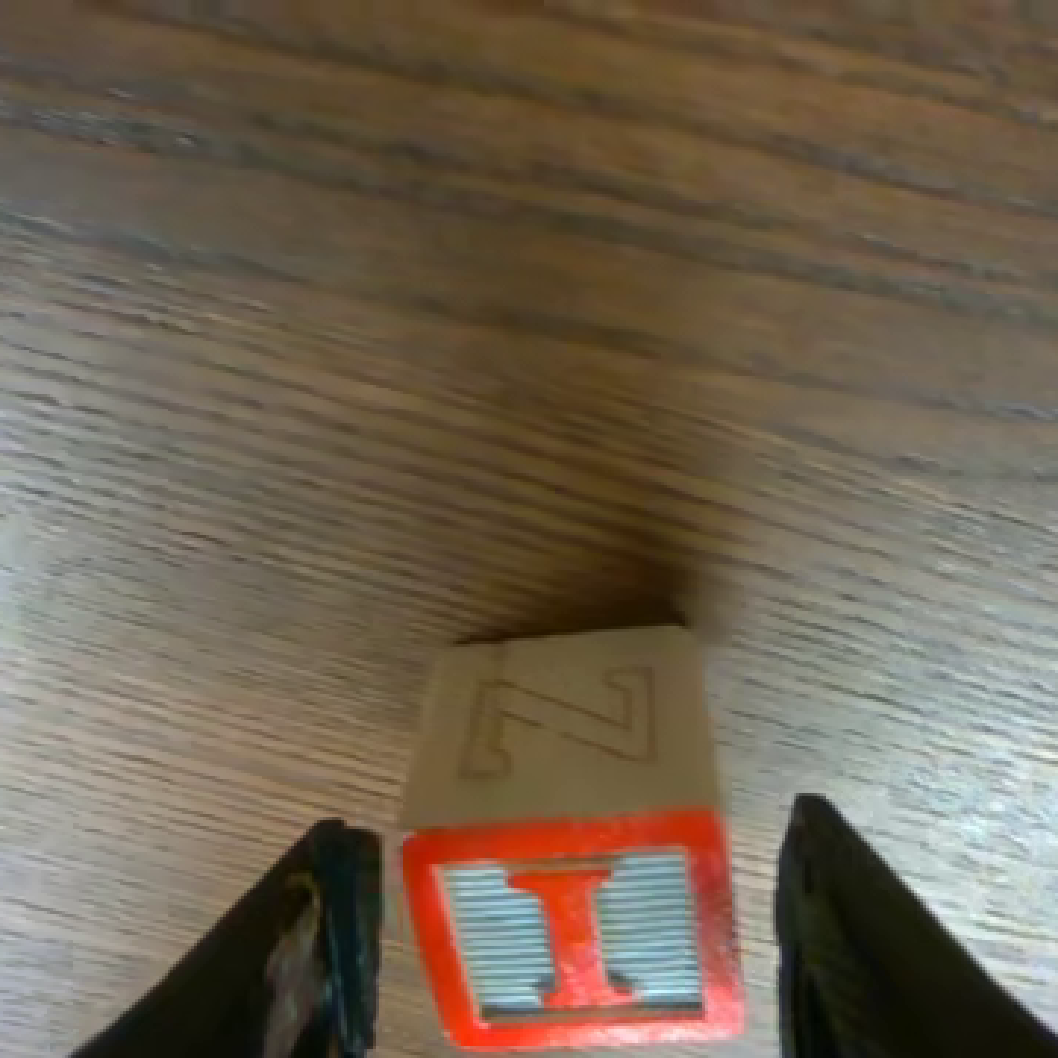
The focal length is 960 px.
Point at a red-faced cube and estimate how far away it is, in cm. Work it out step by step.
Pixel: (565, 839)
Edges: (402, 862), (721, 828)
Size in pixels = √((721 - 402)² + (862 - 828)²) = 321 px
True size ≈ 2.9 cm
Distance from the camera = focal length · true size / size in pixels = 960 · 2.9 / 321 = 8.7 cm
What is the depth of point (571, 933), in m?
0.087
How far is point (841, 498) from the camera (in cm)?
10.1
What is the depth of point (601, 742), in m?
0.092
